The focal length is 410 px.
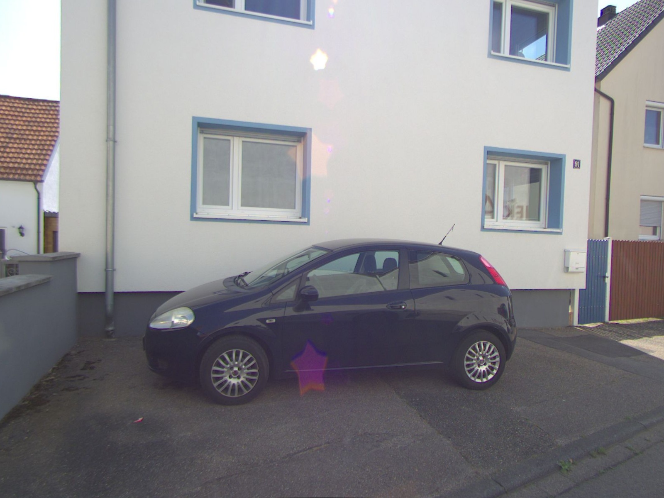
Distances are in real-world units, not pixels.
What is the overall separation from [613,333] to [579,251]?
1.49 metres

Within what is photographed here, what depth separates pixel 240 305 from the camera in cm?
363

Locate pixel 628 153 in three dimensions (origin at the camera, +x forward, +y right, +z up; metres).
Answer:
(13.04, 9.36, 2.89)

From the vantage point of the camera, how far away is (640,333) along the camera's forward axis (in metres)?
7.39

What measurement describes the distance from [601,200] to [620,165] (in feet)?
4.29

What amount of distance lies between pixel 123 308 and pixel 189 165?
2157 mm

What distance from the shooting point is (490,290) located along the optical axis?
13.9ft

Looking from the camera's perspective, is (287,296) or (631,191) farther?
(631,191)

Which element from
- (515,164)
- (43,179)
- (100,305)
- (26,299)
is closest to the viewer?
(26,299)

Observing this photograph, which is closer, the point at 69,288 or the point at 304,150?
the point at 69,288

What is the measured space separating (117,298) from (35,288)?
1.71m

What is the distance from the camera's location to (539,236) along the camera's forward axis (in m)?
7.49

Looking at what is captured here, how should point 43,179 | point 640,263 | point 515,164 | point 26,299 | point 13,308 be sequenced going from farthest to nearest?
point 43,179, point 640,263, point 515,164, point 26,299, point 13,308

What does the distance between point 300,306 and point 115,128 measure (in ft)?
12.4

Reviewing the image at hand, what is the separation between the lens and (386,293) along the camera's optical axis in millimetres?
3970

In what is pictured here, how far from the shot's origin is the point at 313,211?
20.5ft

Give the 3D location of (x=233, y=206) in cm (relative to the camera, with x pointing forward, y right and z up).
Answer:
(628, -152, 62)

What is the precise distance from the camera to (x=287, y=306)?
12.2 ft

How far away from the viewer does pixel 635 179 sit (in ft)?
43.5

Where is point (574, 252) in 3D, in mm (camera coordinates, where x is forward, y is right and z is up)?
(7601, 4479, -72)

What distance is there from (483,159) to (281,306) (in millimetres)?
5448

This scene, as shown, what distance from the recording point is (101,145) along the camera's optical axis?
5.44 meters

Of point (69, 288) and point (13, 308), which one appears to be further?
point (69, 288)
